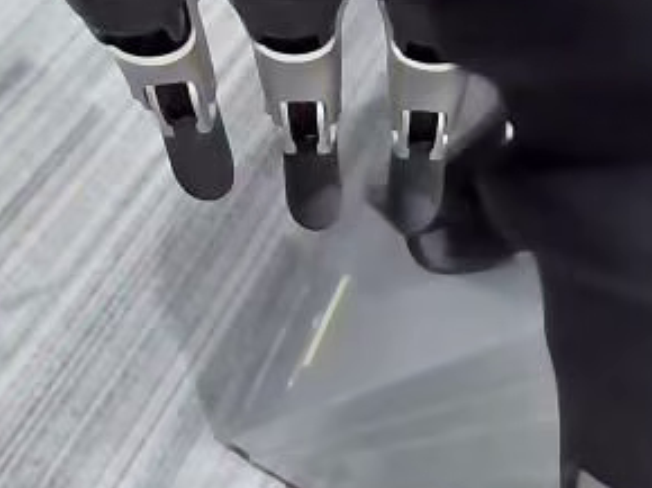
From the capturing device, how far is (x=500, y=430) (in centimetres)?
36.8

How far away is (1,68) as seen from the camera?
707 mm

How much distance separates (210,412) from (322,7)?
1.871 feet

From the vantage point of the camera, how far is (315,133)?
179mm

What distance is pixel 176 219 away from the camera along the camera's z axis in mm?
714

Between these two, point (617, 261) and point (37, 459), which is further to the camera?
point (37, 459)

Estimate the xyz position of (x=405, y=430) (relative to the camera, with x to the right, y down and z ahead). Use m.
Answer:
(0.051, 0.123, 0.434)

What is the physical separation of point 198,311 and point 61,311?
0.378 ft

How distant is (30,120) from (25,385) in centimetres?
24.7

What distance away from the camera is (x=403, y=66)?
140 millimetres

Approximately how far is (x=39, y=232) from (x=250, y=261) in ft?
0.611

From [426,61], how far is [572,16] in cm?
8.2

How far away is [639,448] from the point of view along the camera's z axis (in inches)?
2.62

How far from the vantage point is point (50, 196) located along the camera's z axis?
26.69 inches

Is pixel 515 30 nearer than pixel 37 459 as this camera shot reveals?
Yes

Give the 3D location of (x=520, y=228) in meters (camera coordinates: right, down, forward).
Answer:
(0.019, -0.002, 0.067)

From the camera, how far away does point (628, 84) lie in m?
0.050

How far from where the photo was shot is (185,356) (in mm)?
666

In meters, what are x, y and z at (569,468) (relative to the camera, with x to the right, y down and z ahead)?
(0.032, 0.030, 0.085)

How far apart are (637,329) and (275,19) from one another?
10.6cm
